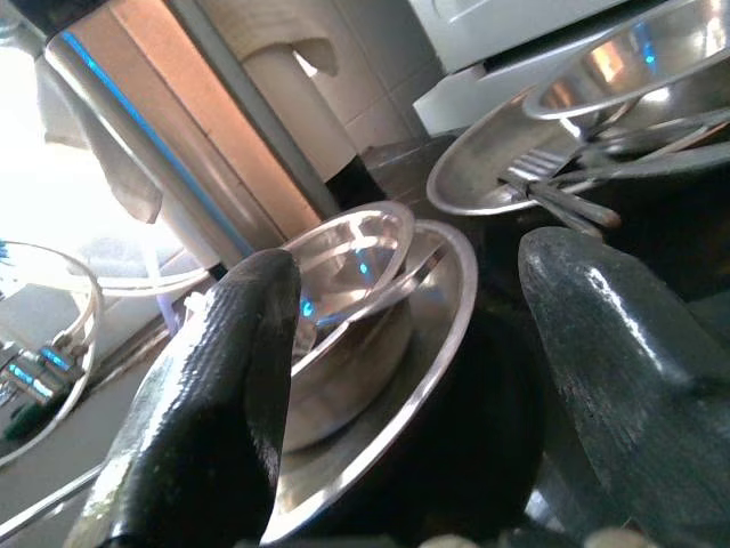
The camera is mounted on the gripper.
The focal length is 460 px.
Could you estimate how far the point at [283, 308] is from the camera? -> 0.082m
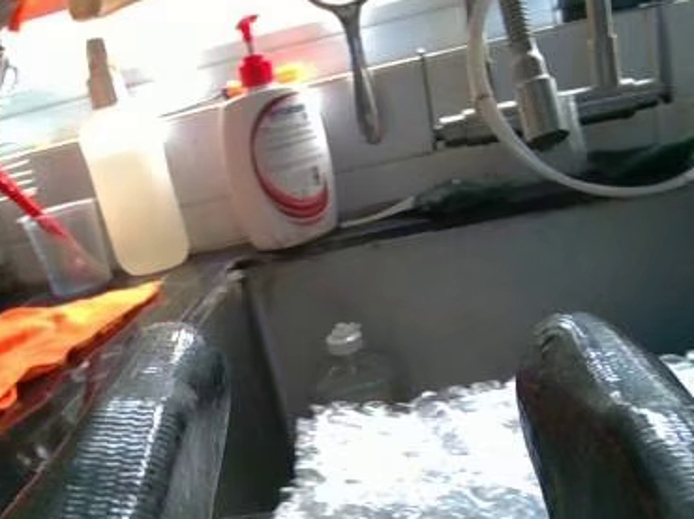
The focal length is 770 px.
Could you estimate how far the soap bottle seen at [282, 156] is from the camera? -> 0.630m
